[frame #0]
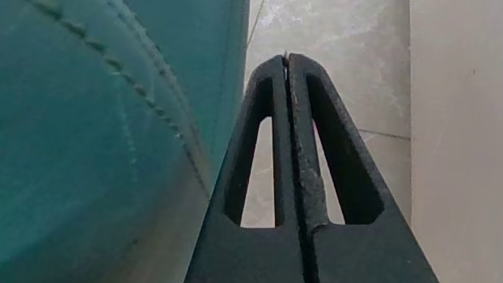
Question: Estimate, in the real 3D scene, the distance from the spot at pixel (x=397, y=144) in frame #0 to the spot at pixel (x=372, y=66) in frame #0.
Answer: Estimated: 24.4 centimeters.

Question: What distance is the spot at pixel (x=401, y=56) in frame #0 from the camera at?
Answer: Roughly 124.4 centimeters.

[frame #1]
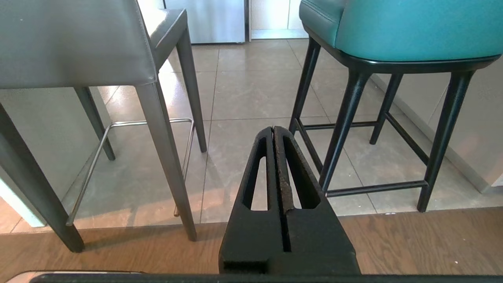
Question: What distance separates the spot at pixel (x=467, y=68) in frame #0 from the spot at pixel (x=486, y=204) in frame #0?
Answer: Approximately 21.2 centimeters.

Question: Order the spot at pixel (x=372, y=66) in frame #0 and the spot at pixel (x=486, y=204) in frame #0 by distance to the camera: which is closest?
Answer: The spot at pixel (x=486, y=204) in frame #0 is the nearer one.

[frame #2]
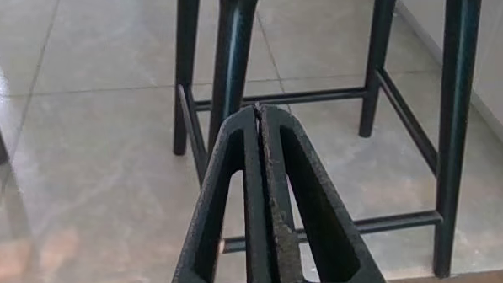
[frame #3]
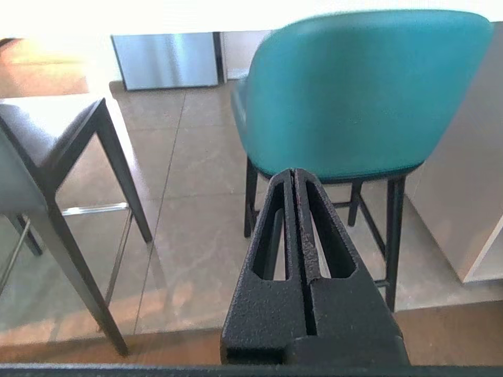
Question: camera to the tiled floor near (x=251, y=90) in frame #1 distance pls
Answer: Maybe 156.9 centimeters.

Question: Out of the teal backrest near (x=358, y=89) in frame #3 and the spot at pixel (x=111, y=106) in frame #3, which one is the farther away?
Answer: The spot at pixel (x=111, y=106) in frame #3 is farther.

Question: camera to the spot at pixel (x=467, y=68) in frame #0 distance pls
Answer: The depth is 64.1 centimeters.

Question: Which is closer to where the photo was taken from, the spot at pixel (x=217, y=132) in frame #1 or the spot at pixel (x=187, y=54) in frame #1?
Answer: The spot at pixel (x=187, y=54) in frame #1, by the look of it.

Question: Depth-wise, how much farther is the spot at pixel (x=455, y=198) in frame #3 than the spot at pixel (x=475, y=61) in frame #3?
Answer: Roughly 49.0 centimeters farther from the camera.

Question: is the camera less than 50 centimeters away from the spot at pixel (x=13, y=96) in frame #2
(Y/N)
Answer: N

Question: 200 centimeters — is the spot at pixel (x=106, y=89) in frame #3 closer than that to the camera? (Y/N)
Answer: N

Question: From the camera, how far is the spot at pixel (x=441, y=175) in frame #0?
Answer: The camera is 69.1 centimeters from the spot at pixel (x=441, y=175) in frame #0.

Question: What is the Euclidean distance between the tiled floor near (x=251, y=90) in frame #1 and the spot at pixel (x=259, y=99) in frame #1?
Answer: About 11.3 centimeters.

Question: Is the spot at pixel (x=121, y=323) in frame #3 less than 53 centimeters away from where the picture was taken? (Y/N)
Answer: N

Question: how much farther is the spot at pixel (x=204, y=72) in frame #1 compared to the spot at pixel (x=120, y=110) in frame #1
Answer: 38.5 centimeters, approximately.

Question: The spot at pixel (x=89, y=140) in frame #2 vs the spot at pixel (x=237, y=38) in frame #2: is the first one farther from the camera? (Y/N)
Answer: Y

